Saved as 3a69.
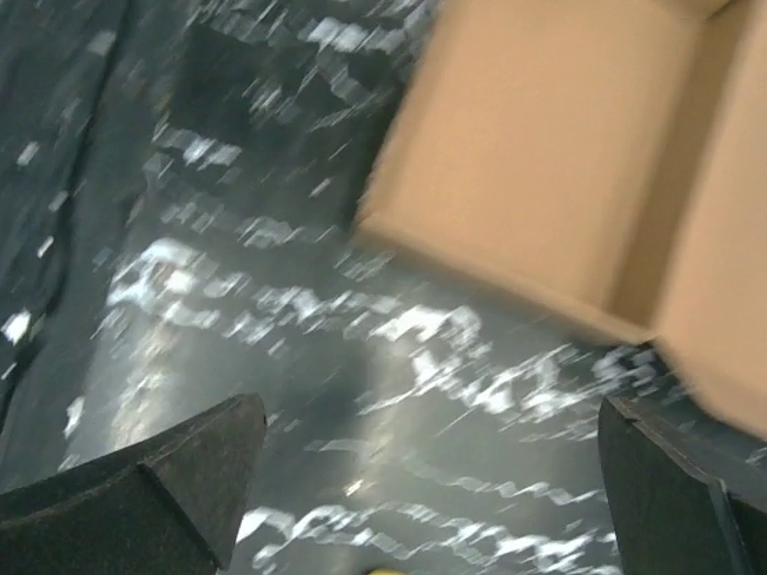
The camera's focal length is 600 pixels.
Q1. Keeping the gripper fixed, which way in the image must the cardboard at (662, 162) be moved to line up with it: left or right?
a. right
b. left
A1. b.

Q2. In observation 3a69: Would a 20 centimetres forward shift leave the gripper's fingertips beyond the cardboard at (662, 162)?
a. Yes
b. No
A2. b.

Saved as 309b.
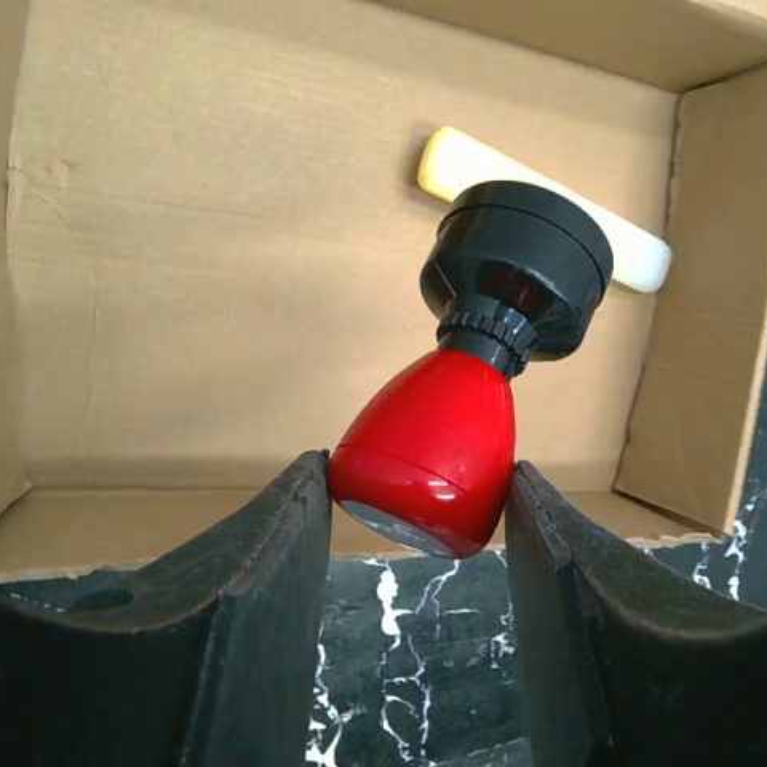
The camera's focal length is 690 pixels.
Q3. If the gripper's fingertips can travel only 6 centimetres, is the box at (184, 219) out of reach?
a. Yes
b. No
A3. a.

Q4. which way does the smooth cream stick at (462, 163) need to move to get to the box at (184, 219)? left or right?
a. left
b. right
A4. a.

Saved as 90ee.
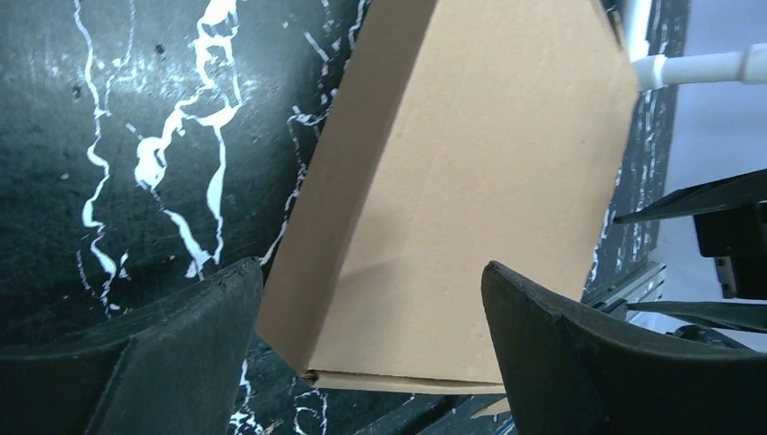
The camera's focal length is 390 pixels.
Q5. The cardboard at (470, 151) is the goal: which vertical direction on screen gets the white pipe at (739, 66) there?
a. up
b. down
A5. b.

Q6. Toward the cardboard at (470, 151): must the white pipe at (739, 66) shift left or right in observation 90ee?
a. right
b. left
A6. b.

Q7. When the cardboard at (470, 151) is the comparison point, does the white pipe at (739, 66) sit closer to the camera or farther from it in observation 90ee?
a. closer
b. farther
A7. b.

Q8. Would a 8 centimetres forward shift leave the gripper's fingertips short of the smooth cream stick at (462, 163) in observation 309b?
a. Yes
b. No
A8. a.

